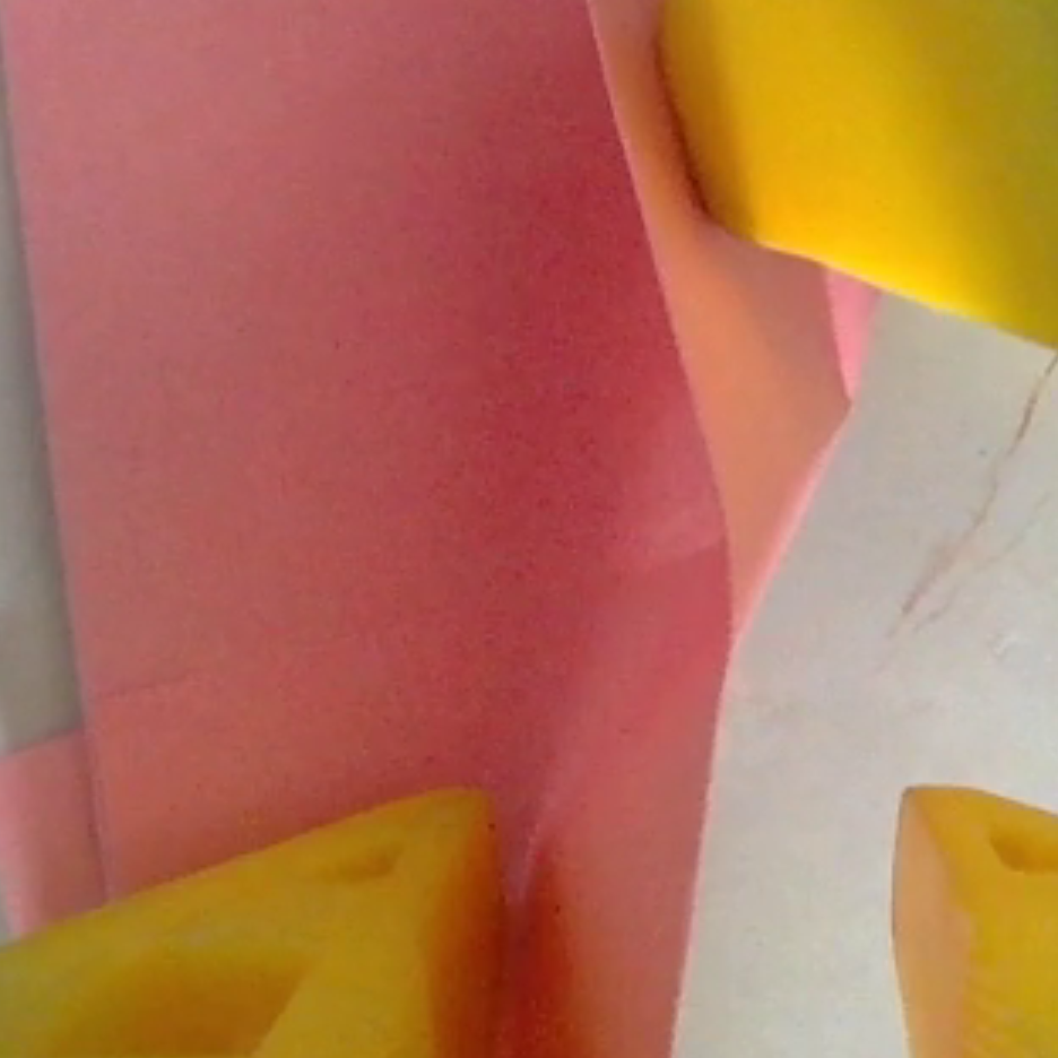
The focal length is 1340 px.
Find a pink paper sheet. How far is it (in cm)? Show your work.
Position in the image: (442, 439)
Opposite edges: (42, 361), (856, 361)
Apparent size = 856 - 42 = 814 px
True size ≈ 6.6 cm
Depth = focal length × true size / apparent size = 1340 × 6.6 / 814 = 10.9 cm
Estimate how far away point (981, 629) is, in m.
0.13
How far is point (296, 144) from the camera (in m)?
0.10
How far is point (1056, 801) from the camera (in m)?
0.13
